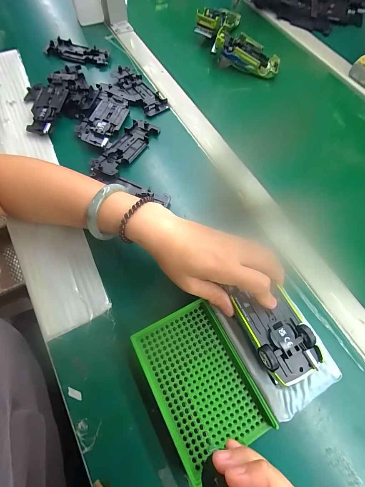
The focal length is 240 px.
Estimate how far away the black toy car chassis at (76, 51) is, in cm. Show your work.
Edge pixels: (48, 44), (108, 61)
True span ≈ 12.1 cm
Apparent span = √((108 - 48)² + (61 - 44)²) = 62 px
Distance = focal length × true span / apparent span = 240 × 12.1 / 62 = 46.8 cm
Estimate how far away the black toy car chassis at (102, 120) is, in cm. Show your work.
Edge pixels: (108, 85), (81, 140)
True span ≈ 9.9 cm
Apparent span = √((108 - 81)² + (140 - 85)²) = 61 px
Distance = focal length × true span / apparent span = 240 × 9.9 / 61 = 39.0 cm
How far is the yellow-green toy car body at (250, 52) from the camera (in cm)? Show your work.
Edge pixels: (214, 40), (278, 68)
True span ≈ 13.5 cm
Apparent span = √((278 - 214)² + (68 - 40)²) = 70 px
Distance = focal length × true span / apparent span = 240 × 13.5 / 70 = 46.3 cm
